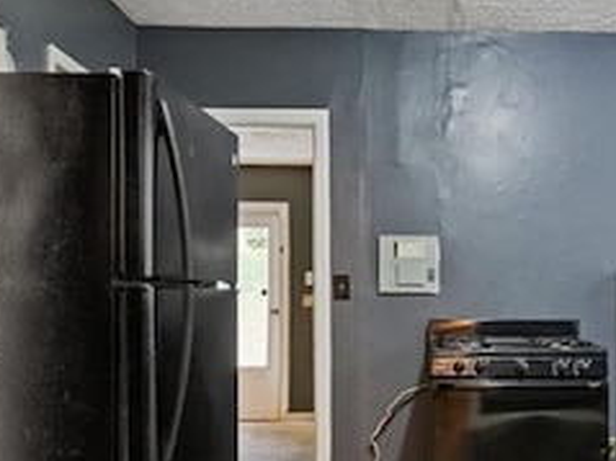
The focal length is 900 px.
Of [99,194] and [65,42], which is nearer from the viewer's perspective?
[99,194]

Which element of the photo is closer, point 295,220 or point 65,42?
point 65,42

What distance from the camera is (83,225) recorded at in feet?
6.89

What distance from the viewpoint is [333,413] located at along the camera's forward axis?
4.47 m

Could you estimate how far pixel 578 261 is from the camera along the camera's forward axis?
444 cm

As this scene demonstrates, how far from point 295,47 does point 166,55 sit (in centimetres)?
63

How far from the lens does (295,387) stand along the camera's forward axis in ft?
29.0

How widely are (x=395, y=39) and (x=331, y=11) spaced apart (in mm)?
403

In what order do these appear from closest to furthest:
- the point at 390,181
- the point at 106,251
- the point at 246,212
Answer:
1. the point at 106,251
2. the point at 390,181
3. the point at 246,212

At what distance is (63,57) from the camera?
3826 millimetres

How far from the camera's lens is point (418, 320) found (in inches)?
177

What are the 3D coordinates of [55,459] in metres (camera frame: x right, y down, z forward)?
(-0.55, 0.51, 2.05)

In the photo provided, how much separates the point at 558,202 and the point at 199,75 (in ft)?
6.21

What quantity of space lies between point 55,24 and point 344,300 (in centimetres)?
176

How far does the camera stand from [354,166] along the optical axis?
4626 millimetres

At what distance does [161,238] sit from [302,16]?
8.49 feet

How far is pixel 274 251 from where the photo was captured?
28.8 ft

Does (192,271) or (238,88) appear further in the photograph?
(238,88)

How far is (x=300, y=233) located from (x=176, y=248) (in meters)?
6.55

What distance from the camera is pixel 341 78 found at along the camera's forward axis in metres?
4.67

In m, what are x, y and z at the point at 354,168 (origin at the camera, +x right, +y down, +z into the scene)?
(0.25, -0.30, 4.62)

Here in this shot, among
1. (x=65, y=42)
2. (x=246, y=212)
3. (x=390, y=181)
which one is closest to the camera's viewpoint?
(x=65, y=42)

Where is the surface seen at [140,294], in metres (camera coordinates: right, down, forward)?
(-0.36, 0.15, 2.08)
